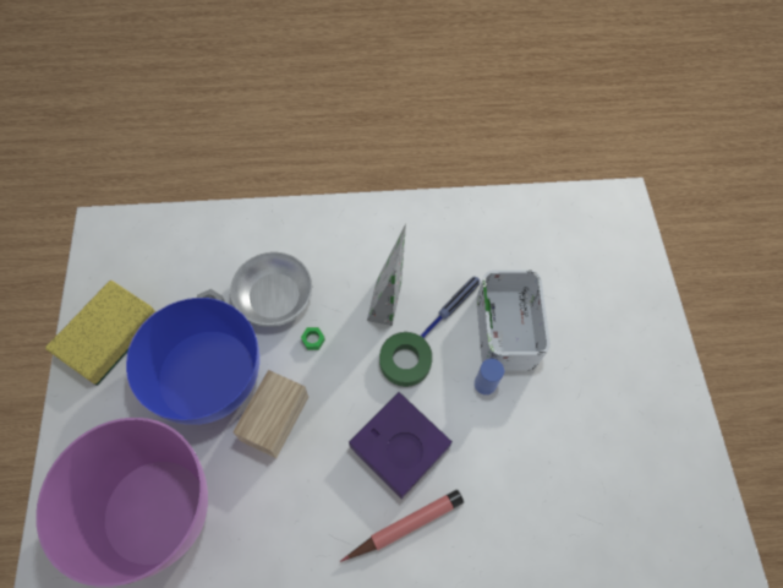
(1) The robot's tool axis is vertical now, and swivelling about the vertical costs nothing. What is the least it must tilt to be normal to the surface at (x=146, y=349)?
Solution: 78°
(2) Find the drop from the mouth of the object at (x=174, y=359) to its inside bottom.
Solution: 65 mm
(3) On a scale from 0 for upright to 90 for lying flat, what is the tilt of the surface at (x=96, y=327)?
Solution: 90°
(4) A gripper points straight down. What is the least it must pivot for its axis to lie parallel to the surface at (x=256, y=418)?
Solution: 90°
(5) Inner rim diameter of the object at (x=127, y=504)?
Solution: 150 mm
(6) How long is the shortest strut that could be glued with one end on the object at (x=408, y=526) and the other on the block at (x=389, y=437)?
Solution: 19 mm
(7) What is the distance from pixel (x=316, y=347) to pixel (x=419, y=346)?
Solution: 126 mm
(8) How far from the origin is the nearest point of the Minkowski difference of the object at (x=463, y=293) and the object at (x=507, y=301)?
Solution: 6 mm
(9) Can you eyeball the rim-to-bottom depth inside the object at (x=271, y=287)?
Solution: 23 mm
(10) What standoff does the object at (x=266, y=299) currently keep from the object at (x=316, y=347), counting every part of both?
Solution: 17 mm
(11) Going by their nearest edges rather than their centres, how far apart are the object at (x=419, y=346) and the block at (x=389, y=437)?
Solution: 15 mm
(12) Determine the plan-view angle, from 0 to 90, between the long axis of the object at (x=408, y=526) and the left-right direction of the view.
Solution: 27°
